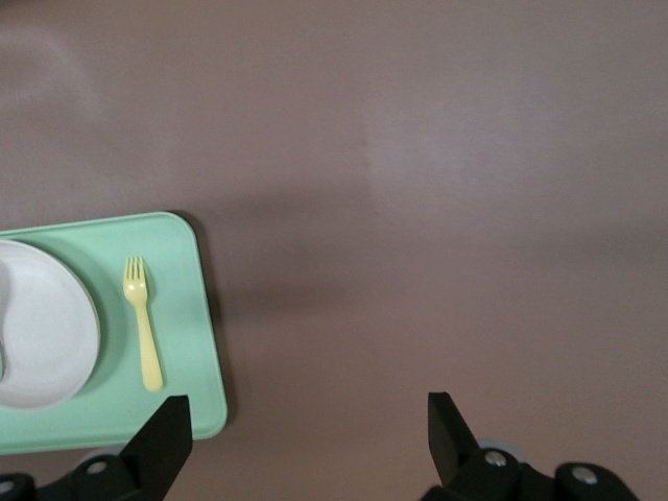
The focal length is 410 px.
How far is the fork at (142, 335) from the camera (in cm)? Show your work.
Real span ≈ 15.7 cm
Edge pixels: (130, 257), (152, 391)
Span in pixels = √((152 − 130)² + (391 − 257)²) = 136 px
Distance from the camera = focal length × real span ÷ span in pixels = 410 × 15.7 ÷ 136 = 47.3 cm
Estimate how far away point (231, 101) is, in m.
0.409
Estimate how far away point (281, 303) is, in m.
0.445
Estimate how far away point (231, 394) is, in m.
0.468
